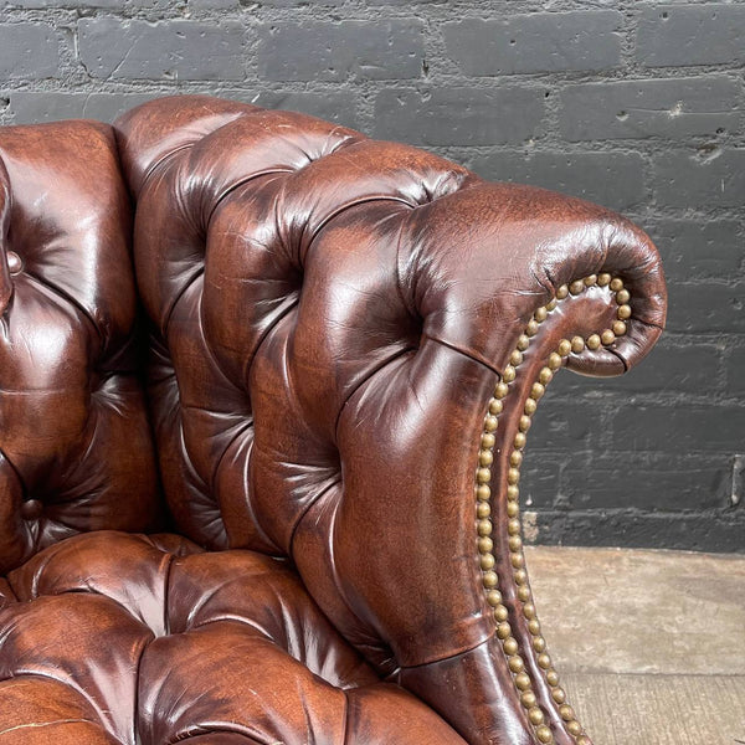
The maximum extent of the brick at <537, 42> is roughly twenty centimetres.
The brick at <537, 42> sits one hundred seventy-six centimetres from the camera.
